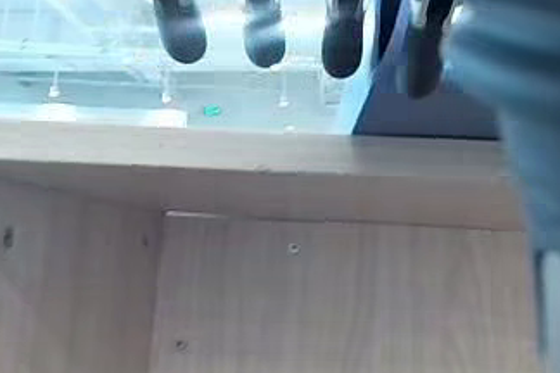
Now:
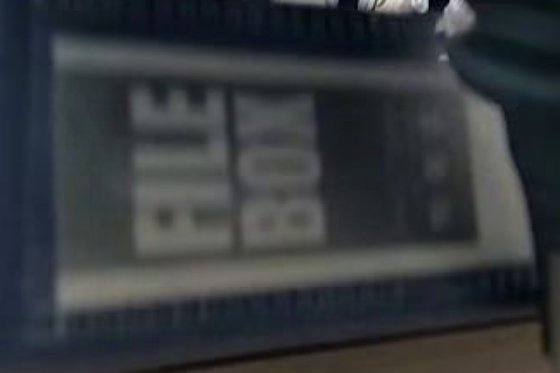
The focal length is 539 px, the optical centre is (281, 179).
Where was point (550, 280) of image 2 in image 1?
on the gripper
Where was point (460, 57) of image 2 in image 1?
on the gripper
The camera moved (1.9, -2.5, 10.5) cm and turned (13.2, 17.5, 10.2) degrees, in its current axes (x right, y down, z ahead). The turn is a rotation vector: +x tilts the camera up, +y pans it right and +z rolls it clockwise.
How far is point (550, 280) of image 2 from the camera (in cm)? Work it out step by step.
In image 1: it moves with the camera, so can't triangulate
Depth by eye ≈ 7.3 cm
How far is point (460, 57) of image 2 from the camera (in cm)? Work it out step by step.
In image 1: it moves with the camera, so can't triangulate
Depth by eye ≈ 6.6 cm
